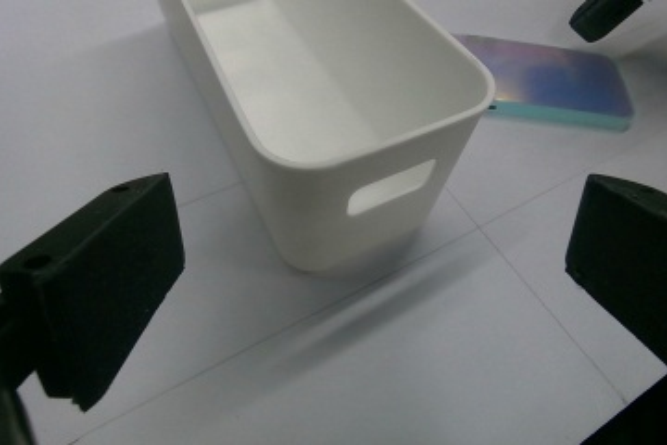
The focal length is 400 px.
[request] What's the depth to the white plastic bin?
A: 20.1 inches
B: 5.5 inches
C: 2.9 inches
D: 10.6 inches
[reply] D
